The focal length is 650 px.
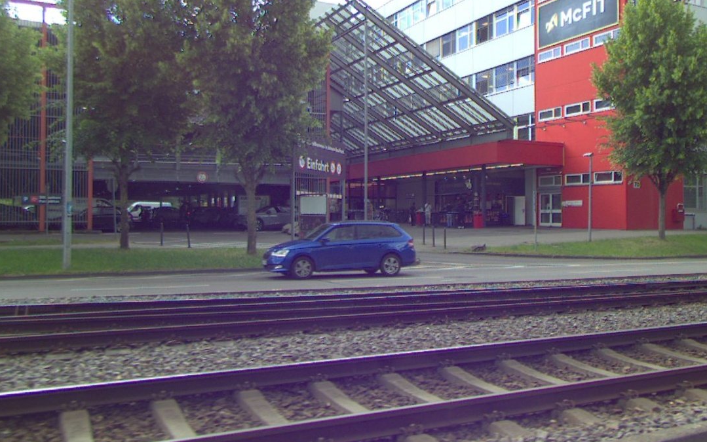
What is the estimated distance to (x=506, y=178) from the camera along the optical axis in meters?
47.3

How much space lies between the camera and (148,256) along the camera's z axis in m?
20.2

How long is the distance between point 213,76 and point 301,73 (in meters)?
2.88

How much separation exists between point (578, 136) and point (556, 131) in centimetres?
190

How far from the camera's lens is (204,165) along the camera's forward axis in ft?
124

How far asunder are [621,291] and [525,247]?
1743cm

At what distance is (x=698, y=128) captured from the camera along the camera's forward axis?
28490mm

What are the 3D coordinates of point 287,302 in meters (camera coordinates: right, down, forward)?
(-0.98, 1.16, 9.59)

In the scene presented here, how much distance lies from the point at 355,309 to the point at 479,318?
1.60m

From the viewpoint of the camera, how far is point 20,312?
7.98 metres

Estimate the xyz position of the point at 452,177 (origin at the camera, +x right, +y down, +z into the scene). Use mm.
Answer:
(7345, -3131, 47760)

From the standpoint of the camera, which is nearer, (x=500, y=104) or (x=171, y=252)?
(x=171, y=252)

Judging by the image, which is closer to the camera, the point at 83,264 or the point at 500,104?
the point at 83,264

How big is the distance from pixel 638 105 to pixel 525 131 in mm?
17611

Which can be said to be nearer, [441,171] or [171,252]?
[171,252]

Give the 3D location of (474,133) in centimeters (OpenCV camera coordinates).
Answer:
(820, -573, 4380)

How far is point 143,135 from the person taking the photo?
71.8 ft

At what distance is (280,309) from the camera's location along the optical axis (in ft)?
28.7

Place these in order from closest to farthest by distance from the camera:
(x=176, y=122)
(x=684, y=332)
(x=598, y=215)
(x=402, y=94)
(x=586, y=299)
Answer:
(x=684, y=332)
(x=586, y=299)
(x=176, y=122)
(x=598, y=215)
(x=402, y=94)

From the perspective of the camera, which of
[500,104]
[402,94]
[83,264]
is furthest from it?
[500,104]

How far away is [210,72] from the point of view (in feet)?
68.4

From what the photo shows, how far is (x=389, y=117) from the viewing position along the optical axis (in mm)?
50157

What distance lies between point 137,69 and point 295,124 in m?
5.67
